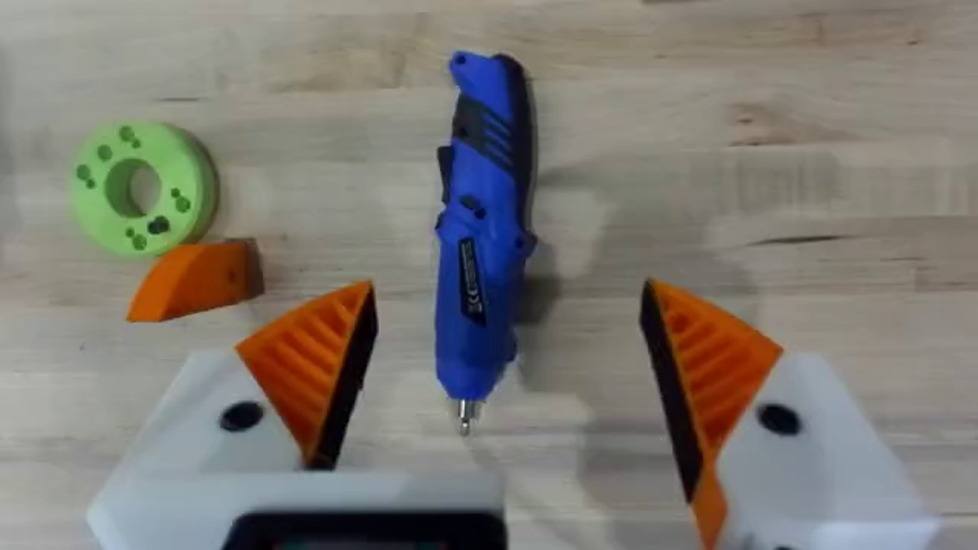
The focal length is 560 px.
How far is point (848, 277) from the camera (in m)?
0.34
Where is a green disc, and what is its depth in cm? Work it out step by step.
Pixel: (127, 147)
Edges: (72, 189), (216, 189)
Size in the image = 216 - 72 = 144 px
True size: about 9.0 cm
Depth = focal length * true size / size in the image = 560 * 9.0 / 144 = 35.0 cm
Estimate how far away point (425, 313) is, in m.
0.36
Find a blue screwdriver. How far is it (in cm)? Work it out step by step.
Pixel: (486, 161)
Edges: (485, 57), (485, 396)
Size in the image = 396 - 57 = 339 px
True size: about 19.6 cm
Depth = focal length * true size / size in the image = 560 * 19.6 / 339 = 32.4 cm
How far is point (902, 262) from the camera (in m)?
0.34
